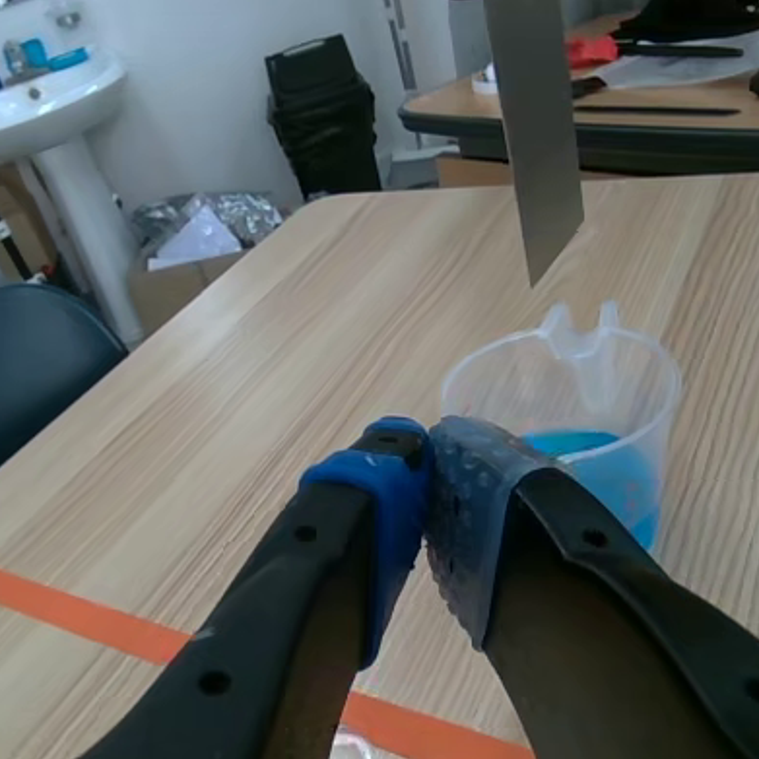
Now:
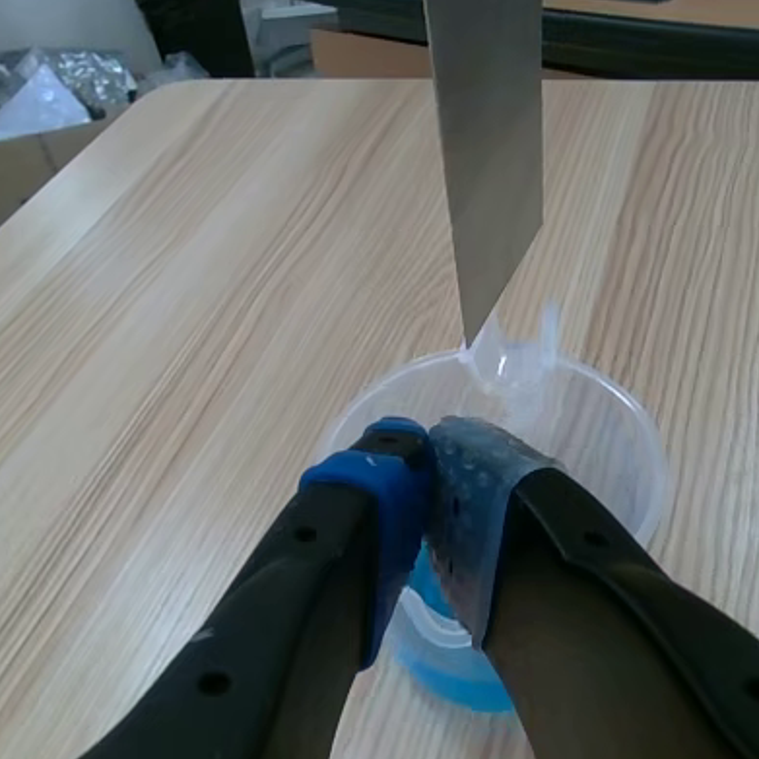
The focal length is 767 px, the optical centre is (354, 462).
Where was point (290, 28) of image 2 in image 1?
[416, 169]
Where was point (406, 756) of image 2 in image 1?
hidden
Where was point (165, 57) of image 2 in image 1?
[308, 195]
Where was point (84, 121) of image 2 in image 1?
[236, 250]
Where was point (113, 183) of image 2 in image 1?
[278, 268]
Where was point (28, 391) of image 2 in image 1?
[214, 406]
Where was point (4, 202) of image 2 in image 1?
[164, 319]
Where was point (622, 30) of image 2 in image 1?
[696, 137]
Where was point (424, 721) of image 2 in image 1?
hidden
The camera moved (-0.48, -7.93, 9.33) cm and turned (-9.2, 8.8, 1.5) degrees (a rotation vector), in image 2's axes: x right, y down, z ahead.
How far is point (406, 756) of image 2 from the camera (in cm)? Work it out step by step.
In image 1: hidden, so can't triangulate
Estimated depth ~ 24.8 cm
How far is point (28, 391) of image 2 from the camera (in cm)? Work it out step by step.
In image 1: (214, 406)
Lens distortion: small
Without the rotation = (214, 406) rotated by (9.2, -8.8, -1.5) degrees = (79, 280)
Shift in y = 280 - 391 = -111 px
Pixels from centre = 280 - 462 = -182 px
Depth = (focal length * move down - pixels from centre * move ahead) / shift = (767 * (-7.93) - (-182) * 9.33) / (-111) = (-6082.31 - (-1698.06)) / (-111) = -4384.25 / (-111) = 39.5 cm
